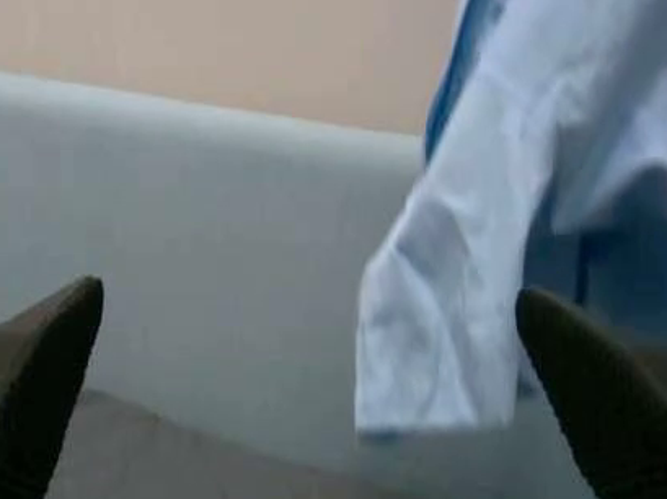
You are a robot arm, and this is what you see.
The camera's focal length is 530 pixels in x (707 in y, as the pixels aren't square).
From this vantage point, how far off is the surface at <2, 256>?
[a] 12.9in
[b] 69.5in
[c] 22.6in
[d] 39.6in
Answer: [c]
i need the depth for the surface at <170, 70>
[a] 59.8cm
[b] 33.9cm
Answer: [a]
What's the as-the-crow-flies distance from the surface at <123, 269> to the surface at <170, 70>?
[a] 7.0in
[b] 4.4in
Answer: [a]
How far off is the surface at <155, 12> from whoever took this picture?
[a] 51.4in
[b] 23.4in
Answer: [b]
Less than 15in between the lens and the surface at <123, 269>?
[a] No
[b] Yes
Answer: [a]
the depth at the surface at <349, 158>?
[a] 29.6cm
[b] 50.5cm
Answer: [b]
